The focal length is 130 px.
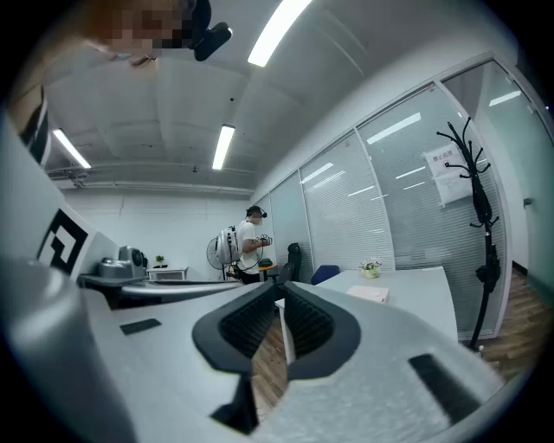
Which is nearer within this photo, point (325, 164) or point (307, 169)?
point (325, 164)

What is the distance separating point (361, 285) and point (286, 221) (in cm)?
175.0

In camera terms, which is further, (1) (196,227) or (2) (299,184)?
(1) (196,227)

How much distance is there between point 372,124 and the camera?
3.443ft

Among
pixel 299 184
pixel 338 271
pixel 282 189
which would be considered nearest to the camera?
pixel 338 271

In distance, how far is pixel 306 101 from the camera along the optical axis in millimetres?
1864

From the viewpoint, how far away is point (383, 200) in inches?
41.79

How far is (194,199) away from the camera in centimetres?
351.1

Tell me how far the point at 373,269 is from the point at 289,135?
261.7cm

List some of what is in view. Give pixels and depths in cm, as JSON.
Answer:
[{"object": "folder", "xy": [370, 295], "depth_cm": 57.1}]

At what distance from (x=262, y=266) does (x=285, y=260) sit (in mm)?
461

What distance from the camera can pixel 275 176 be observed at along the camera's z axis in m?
2.846

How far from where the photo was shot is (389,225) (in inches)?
39.86

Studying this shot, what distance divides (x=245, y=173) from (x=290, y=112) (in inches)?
91.12

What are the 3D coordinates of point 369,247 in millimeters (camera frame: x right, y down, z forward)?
(953, 298, 1187)

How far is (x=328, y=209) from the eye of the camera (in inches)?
65.42

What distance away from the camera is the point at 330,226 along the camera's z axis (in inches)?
64.30

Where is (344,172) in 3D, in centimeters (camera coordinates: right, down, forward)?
(80.2, -55.9, 143.8)
